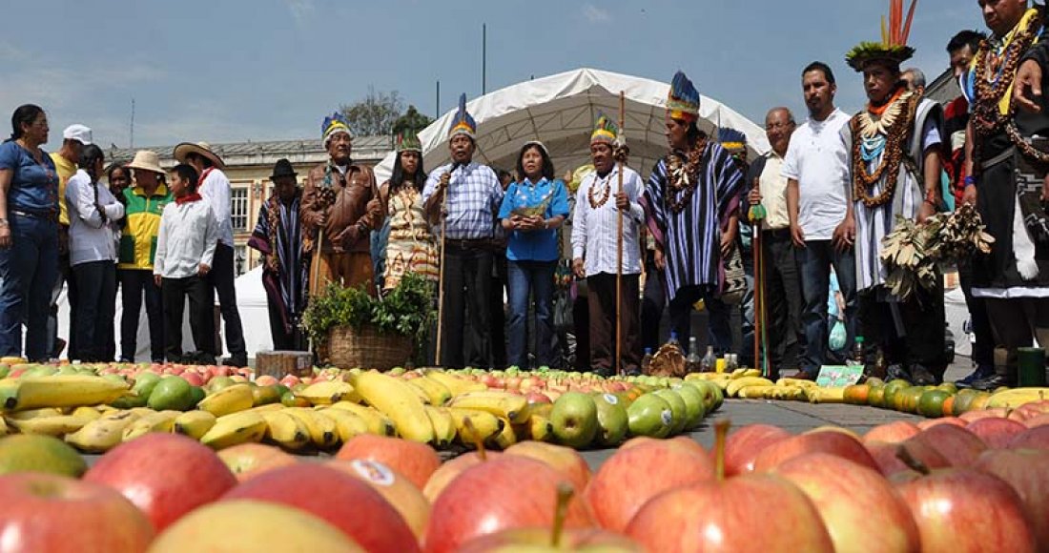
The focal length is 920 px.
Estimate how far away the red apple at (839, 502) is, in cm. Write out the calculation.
Opposite edges: (771, 469), (918, 552)
Real span ≈ 21.4 cm
Span in pixels = √((918 − 771)² + (552 − 469)²) = 169 px
Depth = focal length × real span / span in pixels = 920 × 21.4 / 169 = 116.5 cm
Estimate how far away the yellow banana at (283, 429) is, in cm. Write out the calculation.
Opposite edges: (262, 412), (306, 446)
Real span ≈ 18.8 cm
Span in pixels = √((306 − 262)² + (446 − 412)²) = 56 px
Depth = focal length × real span / span in pixels = 920 × 18.8 / 56 = 308.9 cm
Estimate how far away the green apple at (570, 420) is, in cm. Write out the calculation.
Opposite edges: (574, 391), (574, 448)
Real span ≈ 21.8 cm
Span in pixels = 448 − 391 = 57 px
Depth = focal length × real span / span in pixels = 920 × 21.8 / 57 = 351.9 cm
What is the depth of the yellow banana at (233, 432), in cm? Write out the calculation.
Opposite edges: (200, 439), (266, 425)
Real span ≈ 21.9 cm
Span in pixels = √((266 − 200)² + (439 − 425)²) = 67 px
Depth = focal length × real span / span in pixels = 920 × 21.9 / 67 = 300.7 cm
